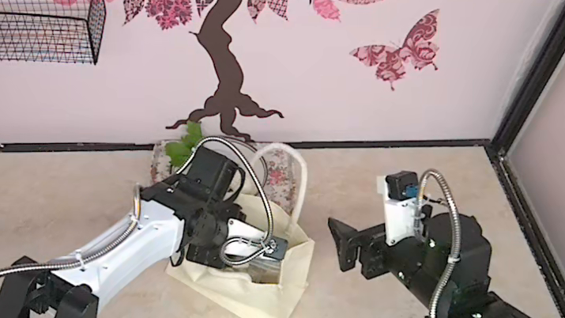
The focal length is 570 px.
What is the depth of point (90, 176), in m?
1.199
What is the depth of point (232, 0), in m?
1.035
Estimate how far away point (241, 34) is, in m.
1.083
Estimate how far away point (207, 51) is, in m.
1.119
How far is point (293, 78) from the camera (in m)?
1.170
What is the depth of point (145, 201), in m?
0.684
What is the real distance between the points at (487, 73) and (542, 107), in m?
0.124
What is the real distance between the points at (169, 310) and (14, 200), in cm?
40.5
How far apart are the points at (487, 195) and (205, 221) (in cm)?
71.8
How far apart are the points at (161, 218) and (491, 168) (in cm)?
84.0
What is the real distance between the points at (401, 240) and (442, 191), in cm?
15.6
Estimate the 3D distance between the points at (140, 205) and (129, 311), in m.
0.380
